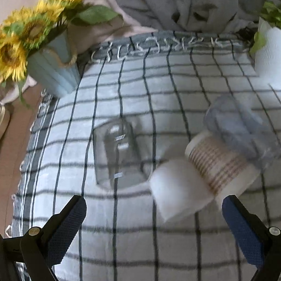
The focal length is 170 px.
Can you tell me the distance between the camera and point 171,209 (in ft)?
0.532

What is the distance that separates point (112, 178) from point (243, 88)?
1.065 feet

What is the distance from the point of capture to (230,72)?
1.082 feet

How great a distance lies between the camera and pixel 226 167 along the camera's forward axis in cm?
16.9

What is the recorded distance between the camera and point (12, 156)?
348 millimetres

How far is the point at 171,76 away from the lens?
351mm

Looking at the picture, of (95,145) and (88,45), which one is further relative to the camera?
(88,45)

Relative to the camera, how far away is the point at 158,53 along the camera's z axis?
0.409 meters

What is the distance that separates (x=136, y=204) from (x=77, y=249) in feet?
0.409

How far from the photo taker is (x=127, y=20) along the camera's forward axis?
394 millimetres

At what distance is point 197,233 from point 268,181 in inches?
5.49

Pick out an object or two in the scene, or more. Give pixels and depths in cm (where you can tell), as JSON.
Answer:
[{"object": "bluish translucent cup", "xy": [240, 128], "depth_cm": 19.7}, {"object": "clear glass", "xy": [118, 155]}, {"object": "cloth", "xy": [129, 263], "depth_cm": 18.5}, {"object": "white plant pot", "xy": [280, 54], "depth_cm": 21.3}, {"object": "plain white cup", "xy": [177, 190], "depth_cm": 16.7}, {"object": "sunflower pot", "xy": [53, 71], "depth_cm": 32.0}]

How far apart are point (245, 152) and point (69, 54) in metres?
0.400

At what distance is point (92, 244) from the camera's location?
208 mm

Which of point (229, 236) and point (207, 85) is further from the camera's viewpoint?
point (207, 85)

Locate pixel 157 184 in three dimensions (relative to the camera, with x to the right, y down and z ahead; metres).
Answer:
(0.019, 0.050, 0.185)

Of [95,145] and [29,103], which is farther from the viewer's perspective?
[29,103]

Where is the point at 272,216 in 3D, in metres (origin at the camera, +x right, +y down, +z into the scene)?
(0.195, 0.111, 0.169)
